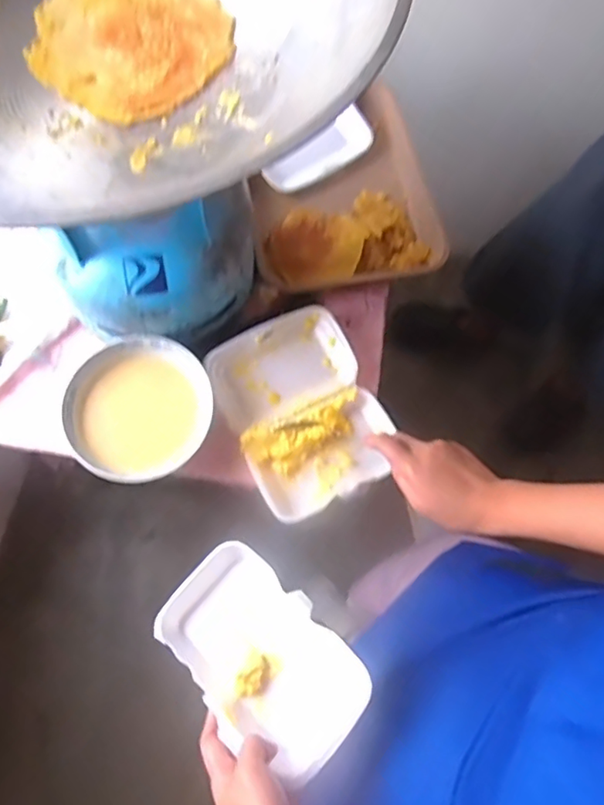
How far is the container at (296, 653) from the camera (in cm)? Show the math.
Edges: (180, 586), (340, 746)
Physical span: about 19.4 cm
Apparent span = sqrt((340 - 180)^2 + (746 - 586)^2) = 226 px
Focal length: about 560 px
Depth = focal length * physical span / apparent span = 560 * 19.4 / 226 = 48.1 cm
